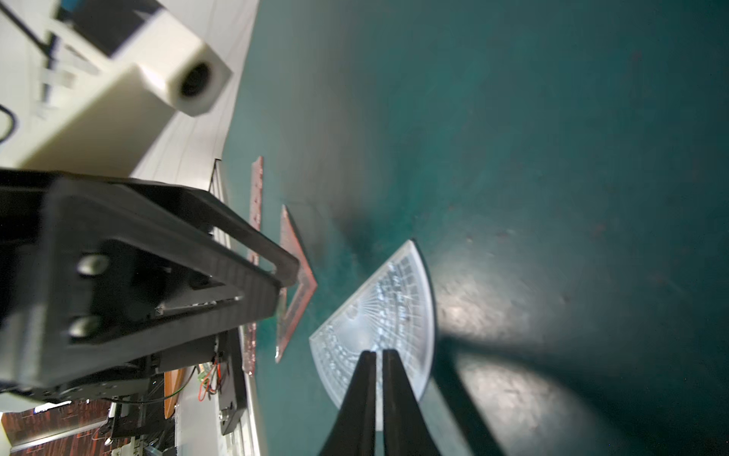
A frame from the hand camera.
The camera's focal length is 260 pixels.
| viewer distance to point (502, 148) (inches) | 3.6 |
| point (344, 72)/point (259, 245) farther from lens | point (344, 72) |
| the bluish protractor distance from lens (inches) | 5.0 |
